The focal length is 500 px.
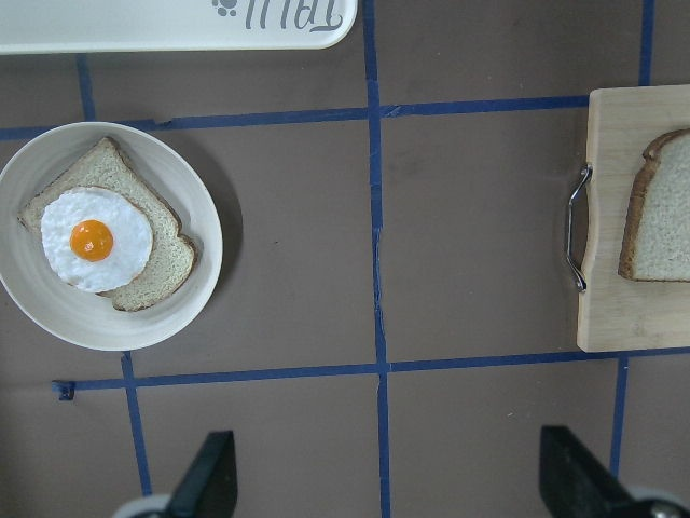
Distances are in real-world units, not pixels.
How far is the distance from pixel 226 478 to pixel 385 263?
339 millimetres

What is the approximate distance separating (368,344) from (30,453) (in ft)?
1.164

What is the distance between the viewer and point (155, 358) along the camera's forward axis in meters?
0.480

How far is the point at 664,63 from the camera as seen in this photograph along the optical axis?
43.1 cm

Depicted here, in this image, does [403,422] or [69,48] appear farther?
[403,422]

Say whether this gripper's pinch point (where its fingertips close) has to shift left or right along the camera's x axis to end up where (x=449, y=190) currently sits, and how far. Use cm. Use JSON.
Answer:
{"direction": "right", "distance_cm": 8.0}

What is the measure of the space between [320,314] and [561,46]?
1.034 ft

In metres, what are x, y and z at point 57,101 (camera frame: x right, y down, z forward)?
(-0.248, -0.134, 0.427)

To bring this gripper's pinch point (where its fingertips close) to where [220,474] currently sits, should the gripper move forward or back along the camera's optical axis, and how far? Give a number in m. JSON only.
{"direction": "back", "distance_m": 0.030}

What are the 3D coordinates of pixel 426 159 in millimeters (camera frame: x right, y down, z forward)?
(70, -88, 444)

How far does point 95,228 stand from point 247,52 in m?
0.195

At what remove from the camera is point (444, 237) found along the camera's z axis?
1.508 feet

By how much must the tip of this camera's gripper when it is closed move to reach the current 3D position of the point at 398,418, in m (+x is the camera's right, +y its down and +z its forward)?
(0.039, 0.100, 0.337)

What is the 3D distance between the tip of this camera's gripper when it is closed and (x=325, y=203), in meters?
0.311

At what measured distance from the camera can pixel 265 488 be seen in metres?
0.511

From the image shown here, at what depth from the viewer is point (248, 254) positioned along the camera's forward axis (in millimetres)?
459

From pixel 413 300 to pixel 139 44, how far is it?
12.74 inches

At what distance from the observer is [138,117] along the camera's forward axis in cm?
43.1

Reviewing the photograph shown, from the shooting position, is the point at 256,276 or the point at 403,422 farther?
the point at 403,422

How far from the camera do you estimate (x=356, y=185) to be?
0.447 m

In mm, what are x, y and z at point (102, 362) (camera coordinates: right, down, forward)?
(-234, 98, 479)

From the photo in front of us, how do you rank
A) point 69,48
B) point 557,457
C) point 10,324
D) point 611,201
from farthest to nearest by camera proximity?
point 10,324 > point 611,201 > point 69,48 > point 557,457

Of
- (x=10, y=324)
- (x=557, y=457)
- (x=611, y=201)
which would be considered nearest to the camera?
(x=557, y=457)

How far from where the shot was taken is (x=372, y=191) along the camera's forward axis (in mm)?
449

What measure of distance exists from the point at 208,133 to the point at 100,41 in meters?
0.113

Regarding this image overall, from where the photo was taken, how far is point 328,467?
508mm
